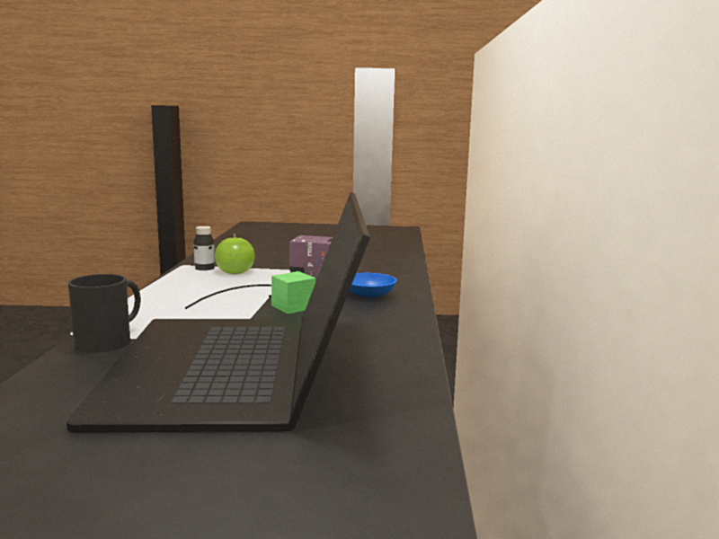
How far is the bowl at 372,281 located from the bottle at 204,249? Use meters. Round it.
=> Between the bowl at 372,281 and the bottle at 204,249, the distance is 0.4m.
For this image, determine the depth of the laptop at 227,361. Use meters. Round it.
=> Along the camera's viewing axis, the laptop at 227,361 is 0.8m out.
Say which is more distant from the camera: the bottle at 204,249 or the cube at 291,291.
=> For the bottle at 204,249 versus the cube at 291,291, the deeper object is the bottle.
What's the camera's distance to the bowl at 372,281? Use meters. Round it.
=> The range from the camera to the bowl at 372,281 is 1.3m.
